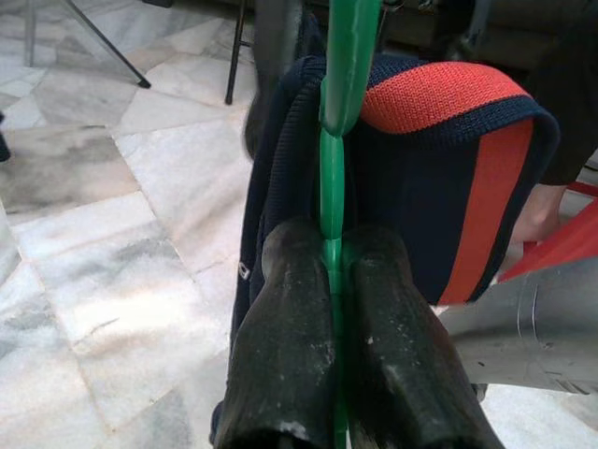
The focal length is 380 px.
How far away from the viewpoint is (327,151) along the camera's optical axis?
8.4 cm

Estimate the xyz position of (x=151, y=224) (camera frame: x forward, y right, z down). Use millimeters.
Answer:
(915, -360, -8)

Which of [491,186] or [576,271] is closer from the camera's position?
[491,186]

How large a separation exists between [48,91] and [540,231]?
1.406 meters

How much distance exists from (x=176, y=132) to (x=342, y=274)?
1.105 metres

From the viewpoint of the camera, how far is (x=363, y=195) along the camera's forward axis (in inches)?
4.27

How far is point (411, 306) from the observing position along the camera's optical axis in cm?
6.3

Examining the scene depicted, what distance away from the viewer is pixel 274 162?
108 mm

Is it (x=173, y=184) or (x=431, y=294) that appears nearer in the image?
(x=431, y=294)

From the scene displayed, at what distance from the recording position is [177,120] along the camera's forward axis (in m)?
1.113

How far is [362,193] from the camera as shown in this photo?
4.26 inches

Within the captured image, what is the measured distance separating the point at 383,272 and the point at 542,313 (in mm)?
278

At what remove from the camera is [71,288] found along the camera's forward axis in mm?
807

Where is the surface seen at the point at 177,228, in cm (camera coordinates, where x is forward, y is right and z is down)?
(91.7, -29.6, 0.4)

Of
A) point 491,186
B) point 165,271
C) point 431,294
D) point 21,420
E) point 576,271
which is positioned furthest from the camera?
point 165,271

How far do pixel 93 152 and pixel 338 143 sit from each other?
1107 millimetres

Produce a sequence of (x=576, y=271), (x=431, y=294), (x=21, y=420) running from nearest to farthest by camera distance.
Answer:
(x=431, y=294) < (x=576, y=271) < (x=21, y=420)

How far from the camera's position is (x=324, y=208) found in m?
0.091

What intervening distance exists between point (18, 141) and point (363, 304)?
1.252m

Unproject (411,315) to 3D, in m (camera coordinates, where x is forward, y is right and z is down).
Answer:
(0.062, 0.019, 0.015)

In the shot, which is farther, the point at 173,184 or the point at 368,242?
the point at 173,184

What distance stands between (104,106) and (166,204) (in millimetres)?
428

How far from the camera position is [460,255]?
0.141 m
